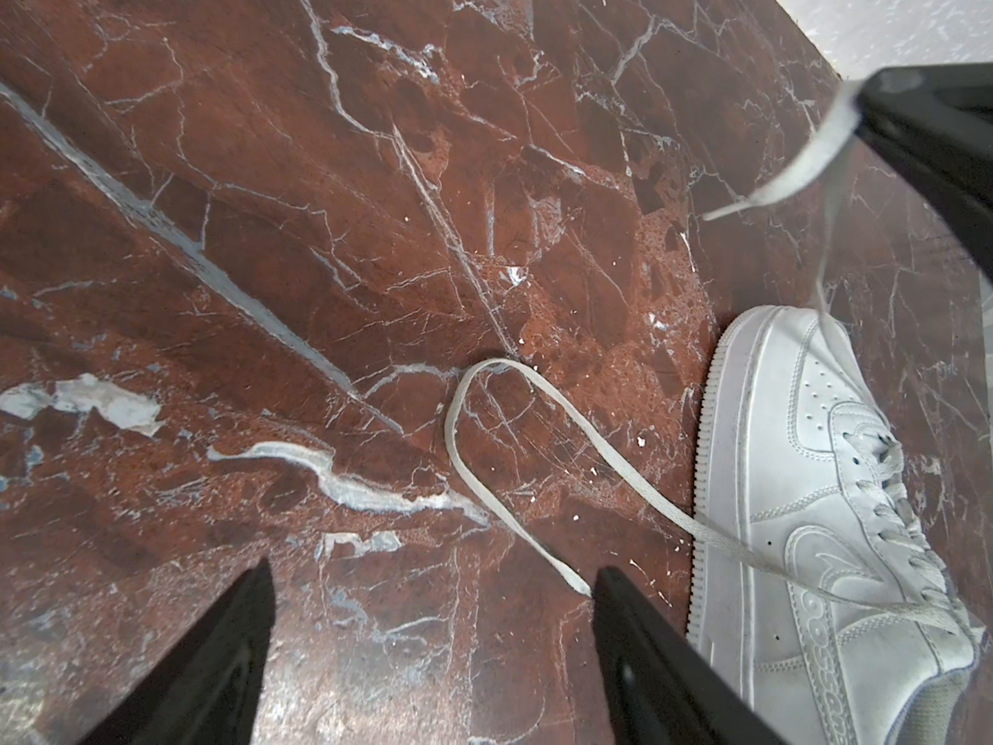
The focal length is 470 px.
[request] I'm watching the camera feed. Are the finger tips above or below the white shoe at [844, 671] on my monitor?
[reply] The finger tips appear above the white shoe at [844, 671] in the photo.
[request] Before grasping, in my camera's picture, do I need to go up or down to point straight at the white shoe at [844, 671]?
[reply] To face the white shoe at [844, 671] head-on, the arm should shift in its camera frame down.
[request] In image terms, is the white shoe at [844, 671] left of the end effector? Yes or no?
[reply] no
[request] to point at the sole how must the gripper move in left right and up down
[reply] Lining the jaws up with the sole requires a translation of 16.4 cm right and 16.9 cm down.
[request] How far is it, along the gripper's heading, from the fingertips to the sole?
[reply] In the pointing direction, the distance still to close between the jaws and the sole is 9.9 cm.
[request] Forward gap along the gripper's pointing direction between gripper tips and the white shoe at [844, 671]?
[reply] The forward distance from the fingertips along the approach axis to the white shoe at [844, 671] is 6.3 cm.
